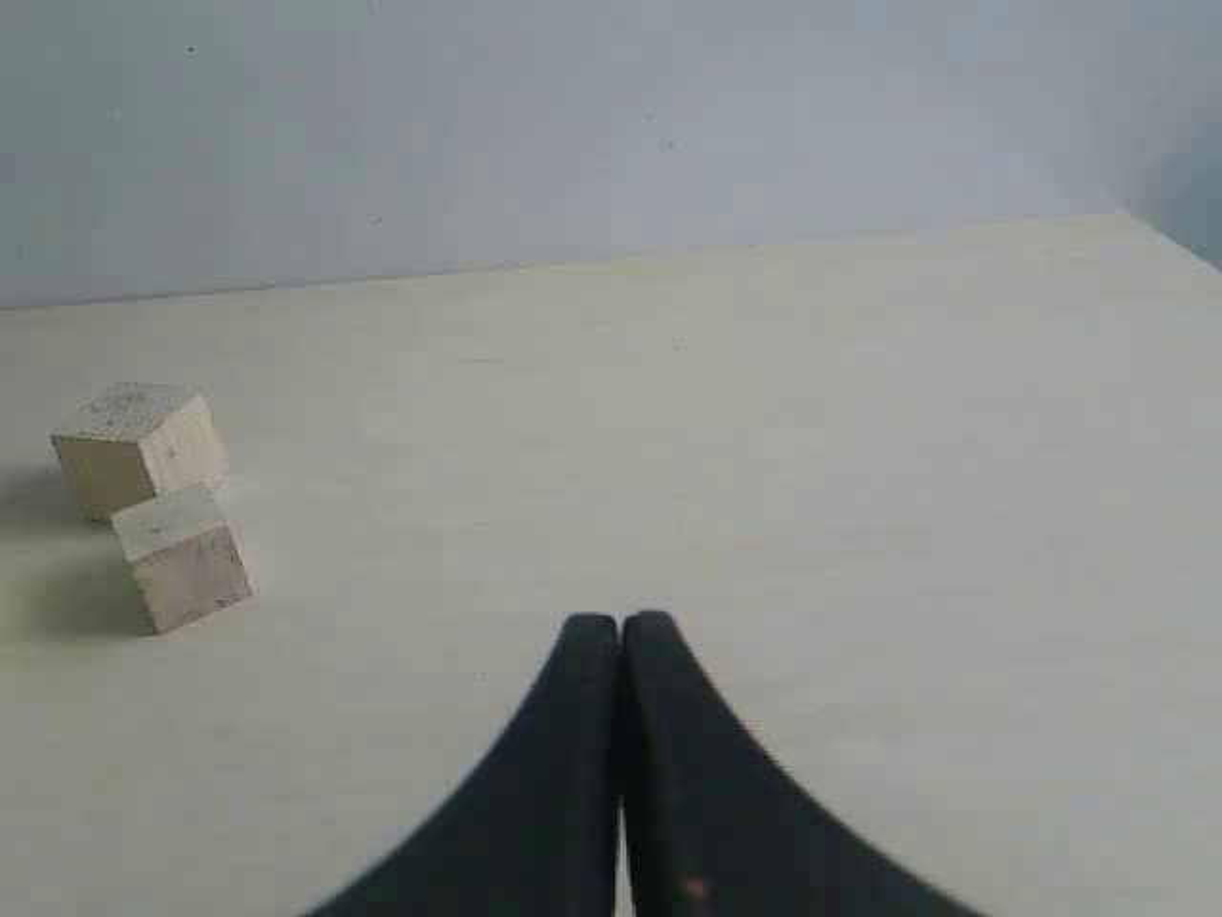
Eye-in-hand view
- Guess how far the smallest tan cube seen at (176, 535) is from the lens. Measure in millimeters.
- ~389mm
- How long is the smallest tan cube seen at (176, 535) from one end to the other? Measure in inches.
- ~2.1in
